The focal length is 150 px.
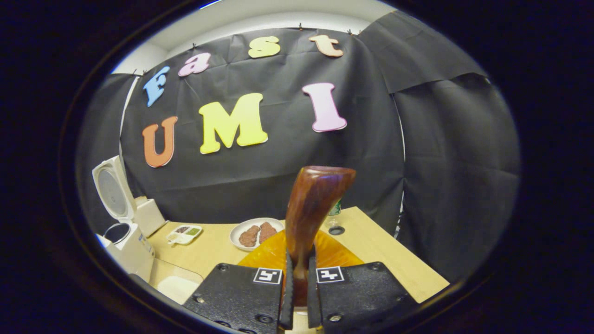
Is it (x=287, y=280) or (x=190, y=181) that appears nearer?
(x=287, y=280)

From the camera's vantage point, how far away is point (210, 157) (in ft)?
2.081

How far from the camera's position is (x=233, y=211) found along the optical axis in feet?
2.173

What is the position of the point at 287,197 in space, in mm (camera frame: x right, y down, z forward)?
(-45, 147, 684)

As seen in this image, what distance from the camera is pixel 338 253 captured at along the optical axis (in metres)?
0.091

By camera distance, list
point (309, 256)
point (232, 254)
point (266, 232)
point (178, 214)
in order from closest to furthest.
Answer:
point (309, 256) < point (232, 254) < point (266, 232) < point (178, 214)

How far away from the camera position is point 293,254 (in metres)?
0.089

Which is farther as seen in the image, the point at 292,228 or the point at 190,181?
the point at 190,181

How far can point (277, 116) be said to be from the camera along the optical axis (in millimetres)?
657

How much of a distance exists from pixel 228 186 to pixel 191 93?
661 millimetres

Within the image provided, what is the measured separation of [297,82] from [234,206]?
2.561 feet

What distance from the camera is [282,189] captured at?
67.7 centimetres

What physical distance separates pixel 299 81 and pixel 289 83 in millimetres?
54

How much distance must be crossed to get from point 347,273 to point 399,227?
1.075 meters

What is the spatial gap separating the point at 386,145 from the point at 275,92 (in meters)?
0.667

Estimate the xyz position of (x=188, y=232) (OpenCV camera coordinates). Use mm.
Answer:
(-472, 307, 458)

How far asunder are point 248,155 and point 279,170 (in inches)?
6.36

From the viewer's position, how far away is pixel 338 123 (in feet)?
2.165

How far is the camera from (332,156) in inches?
27.20

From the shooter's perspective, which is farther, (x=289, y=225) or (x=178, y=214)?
(x=178, y=214)

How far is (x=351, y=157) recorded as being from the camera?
703mm

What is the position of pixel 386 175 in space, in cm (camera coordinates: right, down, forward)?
(49.5, 3.7, 72.3)

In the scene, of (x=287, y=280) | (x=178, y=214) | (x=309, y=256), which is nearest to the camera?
(x=287, y=280)
